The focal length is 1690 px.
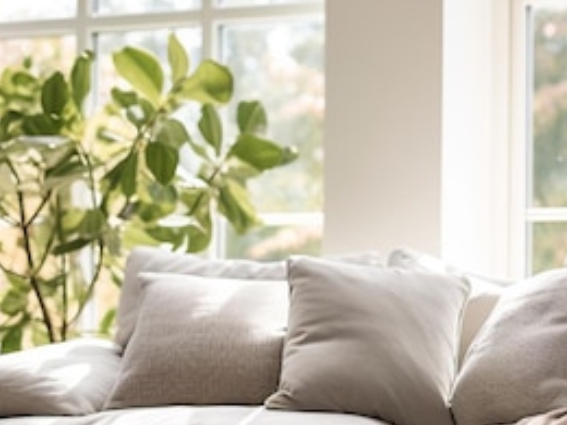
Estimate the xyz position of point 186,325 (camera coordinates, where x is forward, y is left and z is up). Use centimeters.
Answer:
(476, 27, -32)

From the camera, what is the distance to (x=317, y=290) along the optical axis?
4.58 m

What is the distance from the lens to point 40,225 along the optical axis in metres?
6.18

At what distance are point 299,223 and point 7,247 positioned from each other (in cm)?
123

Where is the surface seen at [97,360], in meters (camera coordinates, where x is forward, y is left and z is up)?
(4.90, 0.53, -0.43)

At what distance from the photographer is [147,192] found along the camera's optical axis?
19.0 ft

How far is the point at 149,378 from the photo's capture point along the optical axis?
470 centimetres

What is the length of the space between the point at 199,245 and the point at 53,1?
144 cm

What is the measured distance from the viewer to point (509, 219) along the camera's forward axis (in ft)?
18.7

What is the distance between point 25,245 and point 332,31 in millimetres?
1286

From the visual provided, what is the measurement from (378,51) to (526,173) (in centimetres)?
67

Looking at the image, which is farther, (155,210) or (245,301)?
(155,210)

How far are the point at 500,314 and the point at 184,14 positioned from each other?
234 centimetres

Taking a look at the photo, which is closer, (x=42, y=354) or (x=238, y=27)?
(x=42, y=354)

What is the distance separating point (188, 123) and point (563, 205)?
1.43 metres

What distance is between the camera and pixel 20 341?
231 inches

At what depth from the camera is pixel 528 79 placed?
573 cm

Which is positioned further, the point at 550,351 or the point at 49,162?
the point at 49,162

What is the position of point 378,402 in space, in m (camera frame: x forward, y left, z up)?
(4.36, -0.24, -0.49)

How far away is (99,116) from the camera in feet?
19.8

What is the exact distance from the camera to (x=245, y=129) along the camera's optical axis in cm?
571
